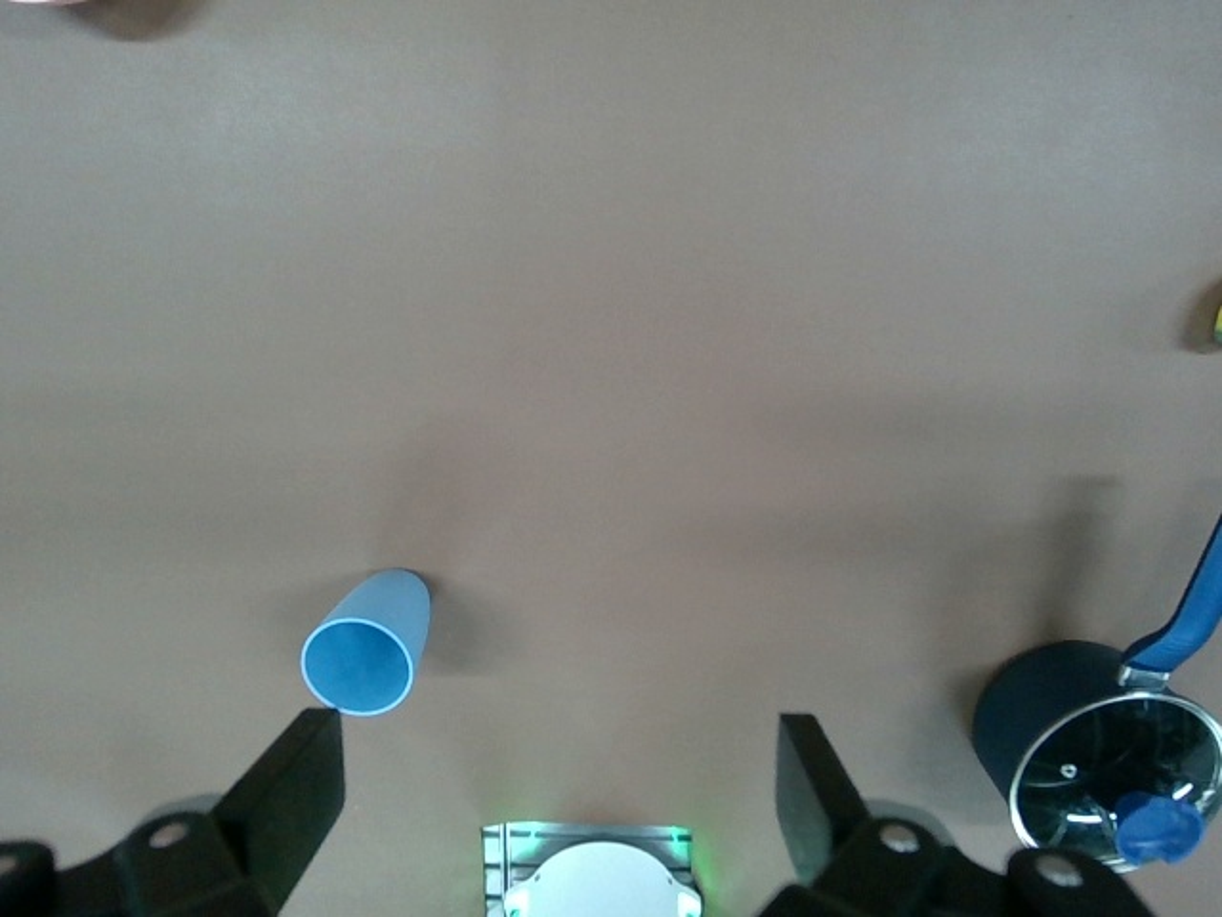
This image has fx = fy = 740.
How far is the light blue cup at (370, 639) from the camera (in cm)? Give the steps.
Real size ≈ 7.6 cm
Edge pixels: (337, 606), (413, 681)
Size in pixels = √((413 − 337)² + (681 − 606)²) = 107 px
Distance from the camera = focal length × real size / size in pixels = 740 × 7.6 / 107 = 52.6 cm
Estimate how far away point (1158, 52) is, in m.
0.48
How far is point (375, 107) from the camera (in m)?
0.50
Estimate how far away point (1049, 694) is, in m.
0.57
